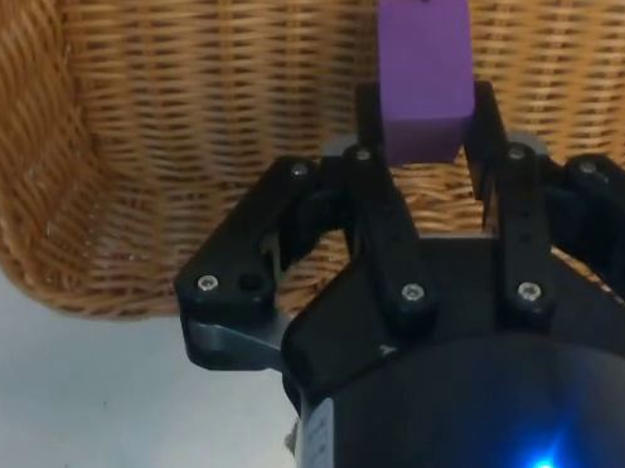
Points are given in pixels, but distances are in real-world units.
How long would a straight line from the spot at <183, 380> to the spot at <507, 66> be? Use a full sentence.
The vector from the spot at <183, 380> to the spot at <507, 66> has a length of 9.7 inches.
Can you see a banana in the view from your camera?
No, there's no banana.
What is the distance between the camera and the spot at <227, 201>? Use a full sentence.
The picture puts the spot at <227, 201> at a depth of 13.1 inches.
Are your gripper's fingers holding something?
Yes, they are holding something.
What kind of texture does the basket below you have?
A woven wicker texture
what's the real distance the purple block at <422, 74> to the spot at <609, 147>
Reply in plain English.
Straight-line distance, the purple block at <422, 74> to the spot at <609, 147>: 6.1 inches.
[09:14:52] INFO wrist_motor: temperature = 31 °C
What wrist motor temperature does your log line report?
The log line reports a wrist motor temperature of 31 °C.
